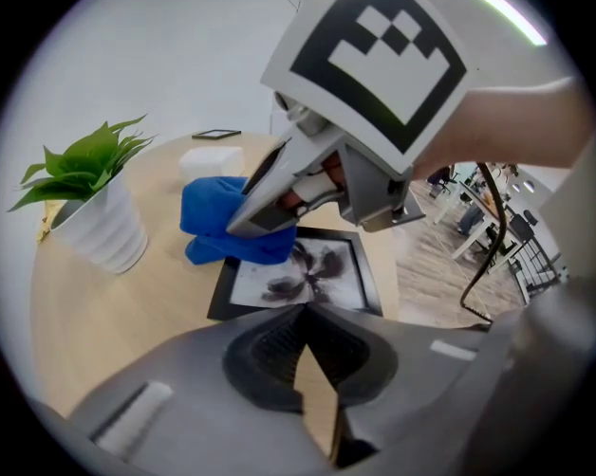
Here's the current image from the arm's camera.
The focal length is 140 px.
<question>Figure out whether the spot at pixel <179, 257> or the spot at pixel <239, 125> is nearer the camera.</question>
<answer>The spot at pixel <179, 257></answer>
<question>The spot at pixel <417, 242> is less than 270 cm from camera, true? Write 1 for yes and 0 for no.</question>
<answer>1</answer>
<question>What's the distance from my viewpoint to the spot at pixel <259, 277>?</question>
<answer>13.1 cm</answer>
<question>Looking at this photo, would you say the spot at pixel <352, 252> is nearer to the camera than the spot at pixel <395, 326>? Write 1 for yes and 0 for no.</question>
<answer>0</answer>
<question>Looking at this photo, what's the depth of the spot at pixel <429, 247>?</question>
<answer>128.4 cm</answer>
